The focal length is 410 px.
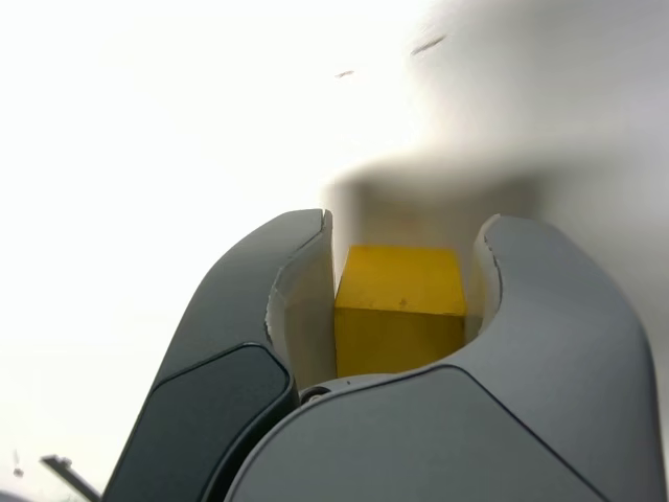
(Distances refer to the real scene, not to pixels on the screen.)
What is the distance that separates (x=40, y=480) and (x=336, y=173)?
39.1 cm

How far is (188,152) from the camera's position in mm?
175

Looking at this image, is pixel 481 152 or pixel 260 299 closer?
pixel 260 299

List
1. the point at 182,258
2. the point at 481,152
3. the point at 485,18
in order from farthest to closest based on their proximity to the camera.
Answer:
the point at 182,258, the point at 481,152, the point at 485,18

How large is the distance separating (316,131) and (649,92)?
11.5 cm

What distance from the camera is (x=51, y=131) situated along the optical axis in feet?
0.60

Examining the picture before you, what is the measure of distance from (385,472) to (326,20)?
14.0 centimetres

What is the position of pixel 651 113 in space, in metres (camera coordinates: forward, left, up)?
(0.137, -0.109, 0.047)

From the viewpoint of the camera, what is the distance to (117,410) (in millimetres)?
281

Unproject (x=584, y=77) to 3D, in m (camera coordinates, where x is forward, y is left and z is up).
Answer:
(0.135, -0.085, 0.058)

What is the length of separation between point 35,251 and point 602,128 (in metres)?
0.27

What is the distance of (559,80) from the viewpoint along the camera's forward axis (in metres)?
0.14

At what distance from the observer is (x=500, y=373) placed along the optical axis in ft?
0.20

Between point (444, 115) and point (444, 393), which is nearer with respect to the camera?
point (444, 393)

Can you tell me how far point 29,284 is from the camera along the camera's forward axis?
234mm

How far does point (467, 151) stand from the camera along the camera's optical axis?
6.07 inches

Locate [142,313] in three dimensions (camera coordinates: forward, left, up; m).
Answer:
(0.229, 0.106, -0.035)

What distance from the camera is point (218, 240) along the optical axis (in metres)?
0.20

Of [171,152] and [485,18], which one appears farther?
[171,152]

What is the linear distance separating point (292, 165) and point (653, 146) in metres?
0.13

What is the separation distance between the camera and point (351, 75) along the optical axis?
148 millimetres

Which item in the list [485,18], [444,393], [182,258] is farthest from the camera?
[182,258]

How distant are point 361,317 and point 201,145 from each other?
10.4 centimetres
